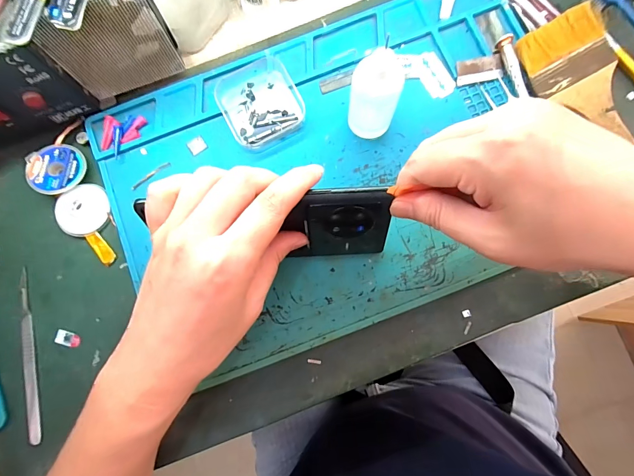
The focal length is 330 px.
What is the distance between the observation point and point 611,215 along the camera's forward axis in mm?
136

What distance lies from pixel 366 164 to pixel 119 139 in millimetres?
211

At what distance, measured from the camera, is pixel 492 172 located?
144mm

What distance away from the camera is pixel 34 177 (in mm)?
262

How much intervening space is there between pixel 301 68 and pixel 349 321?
0.216m

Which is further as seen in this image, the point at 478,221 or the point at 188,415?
the point at 188,415

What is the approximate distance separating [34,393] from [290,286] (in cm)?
21.9

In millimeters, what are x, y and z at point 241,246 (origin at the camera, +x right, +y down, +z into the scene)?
(-39, 5, 169)

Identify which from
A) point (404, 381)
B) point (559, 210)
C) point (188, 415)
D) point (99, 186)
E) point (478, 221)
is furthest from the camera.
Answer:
point (404, 381)

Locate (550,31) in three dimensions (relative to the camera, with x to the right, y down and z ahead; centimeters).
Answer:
(18.6, -16.4, 26.6)

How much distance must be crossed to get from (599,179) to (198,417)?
0.285m

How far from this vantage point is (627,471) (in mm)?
918

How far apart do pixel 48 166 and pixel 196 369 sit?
0.729ft

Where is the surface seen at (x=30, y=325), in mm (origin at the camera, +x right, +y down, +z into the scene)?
(-234, 72, 261)

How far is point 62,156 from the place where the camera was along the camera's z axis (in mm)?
271

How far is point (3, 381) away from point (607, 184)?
408 millimetres

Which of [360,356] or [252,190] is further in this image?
[360,356]

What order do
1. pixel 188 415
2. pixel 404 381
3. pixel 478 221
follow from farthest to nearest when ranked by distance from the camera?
1. pixel 404 381
2. pixel 188 415
3. pixel 478 221

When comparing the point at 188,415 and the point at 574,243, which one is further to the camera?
the point at 188,415

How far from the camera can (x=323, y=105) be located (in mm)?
280

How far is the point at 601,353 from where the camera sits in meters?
0.963

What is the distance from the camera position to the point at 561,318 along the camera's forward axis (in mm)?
1003

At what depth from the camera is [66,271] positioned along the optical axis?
10.57 inches
